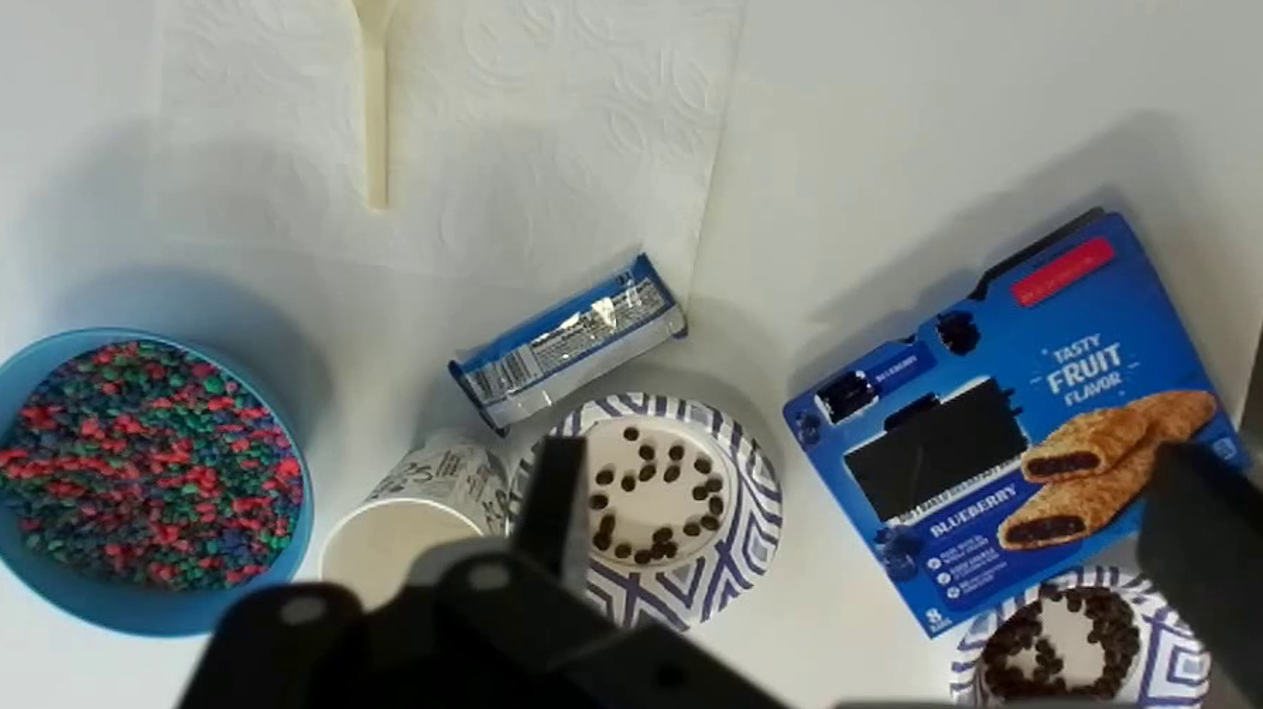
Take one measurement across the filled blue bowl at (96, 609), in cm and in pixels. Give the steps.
Actual span ≈ 16.2 cm
Edges: (3, 563), (263, 395)
Apparent span = √((263 − 3)² + (563 − 395)²) = 310 px
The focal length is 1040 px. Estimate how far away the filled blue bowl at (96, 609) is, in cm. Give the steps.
Distance = focal length × actual span ÷ apparent span = 1040 × 16.2 ÷ 310 = 54.3 cm
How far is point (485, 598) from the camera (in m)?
0.11
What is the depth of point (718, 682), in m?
0.09
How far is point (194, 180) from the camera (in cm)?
53.6
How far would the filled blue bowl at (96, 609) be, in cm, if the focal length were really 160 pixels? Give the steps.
Distance = focal length × actual span ÷ apparent span = 160 × 16.2 ÷ 310 = 8.4 cm
